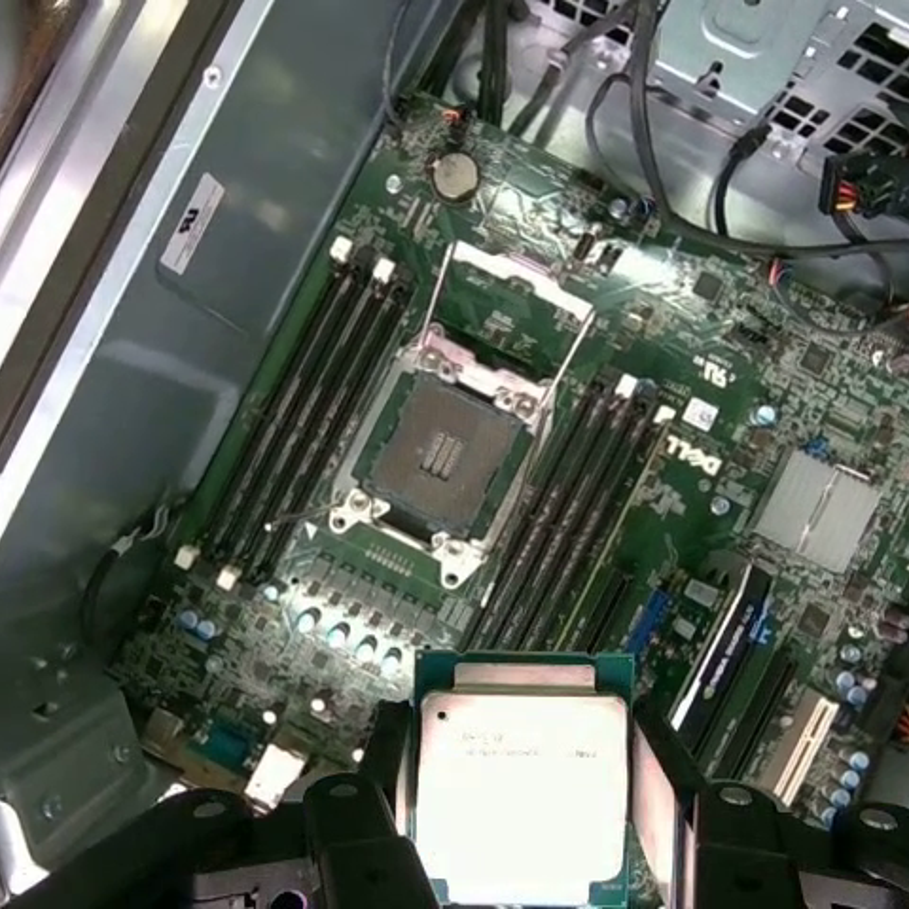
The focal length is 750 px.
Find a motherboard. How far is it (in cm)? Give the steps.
Pixel: (538, 425)
Edge pixels: (242, 405), (870, 709)
Size in pixels = √((870 - 242)² + (709 - 405)²) = 698 px
Actual size ≈ 31.2 cm
Depth = focal length × actual size / size in pixels = 750 × 31.2 / 698 = 33.5 cm
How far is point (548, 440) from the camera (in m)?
0.336
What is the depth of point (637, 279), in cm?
33.8
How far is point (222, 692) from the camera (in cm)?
33.5
